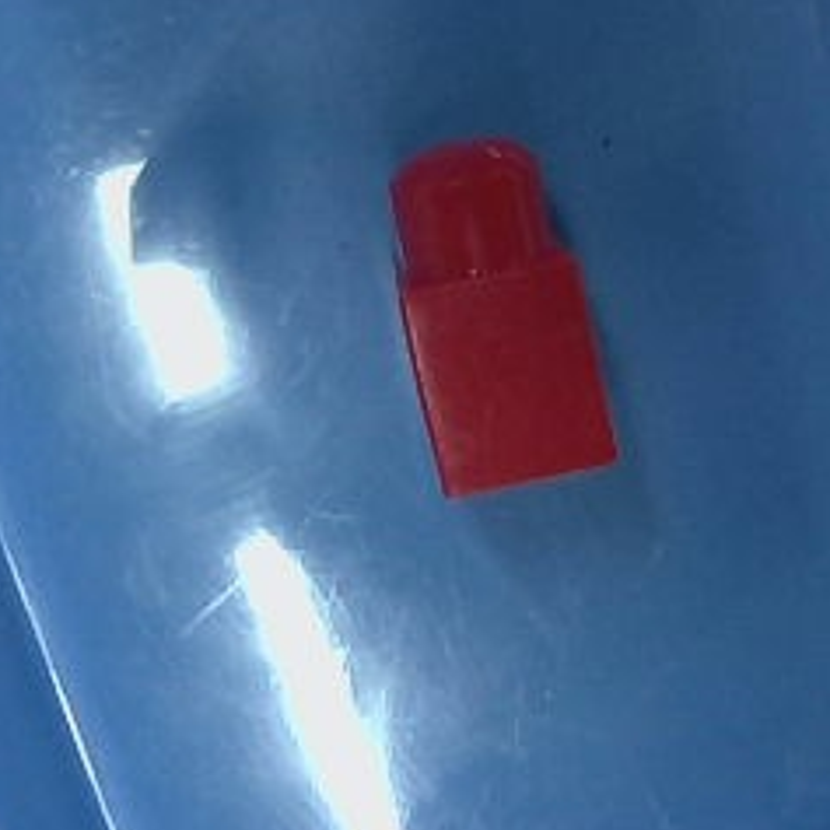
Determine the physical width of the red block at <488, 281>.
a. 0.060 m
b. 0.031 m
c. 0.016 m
b.

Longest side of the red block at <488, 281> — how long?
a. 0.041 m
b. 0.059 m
b.

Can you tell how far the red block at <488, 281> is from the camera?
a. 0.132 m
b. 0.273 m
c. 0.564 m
b.

